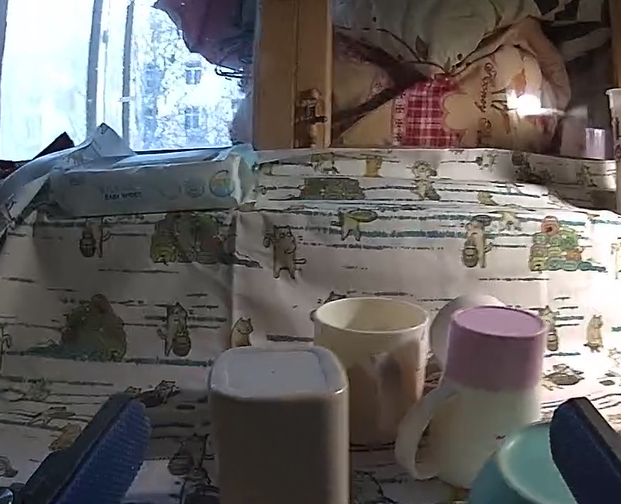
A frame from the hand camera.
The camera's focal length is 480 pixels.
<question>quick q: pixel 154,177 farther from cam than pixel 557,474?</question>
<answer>yes</answer>
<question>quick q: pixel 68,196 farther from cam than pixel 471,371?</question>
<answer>yes</answer>
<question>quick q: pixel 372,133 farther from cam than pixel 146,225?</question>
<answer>yes</answer>
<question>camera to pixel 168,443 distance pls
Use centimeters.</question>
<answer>around 32.4 centimetres</answer>
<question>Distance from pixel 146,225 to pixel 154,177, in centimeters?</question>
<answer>around 4.8 centimetres</answer>
